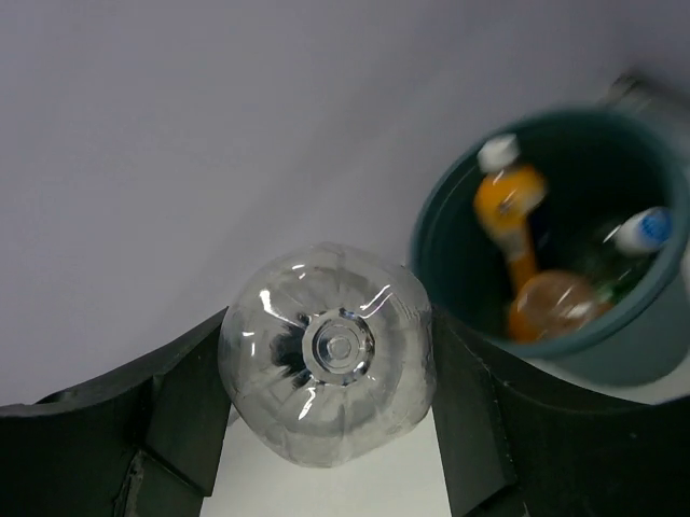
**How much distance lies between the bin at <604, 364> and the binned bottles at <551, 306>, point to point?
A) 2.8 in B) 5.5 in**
A) 2.8 in

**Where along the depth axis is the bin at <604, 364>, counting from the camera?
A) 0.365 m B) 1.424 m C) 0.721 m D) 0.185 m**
A) 0.365 m

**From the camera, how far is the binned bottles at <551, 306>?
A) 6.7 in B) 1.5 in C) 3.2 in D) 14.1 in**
D) 14.1 in

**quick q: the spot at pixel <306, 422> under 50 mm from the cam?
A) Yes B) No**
B) No

